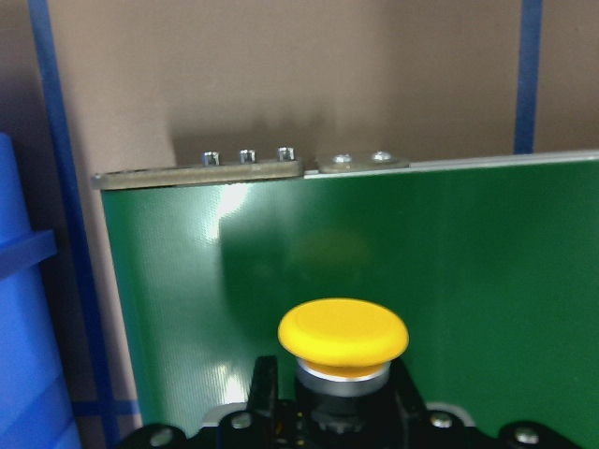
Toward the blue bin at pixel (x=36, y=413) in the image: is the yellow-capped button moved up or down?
down
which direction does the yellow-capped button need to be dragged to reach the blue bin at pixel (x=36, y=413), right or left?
left
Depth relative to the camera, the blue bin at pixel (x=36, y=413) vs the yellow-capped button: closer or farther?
farther
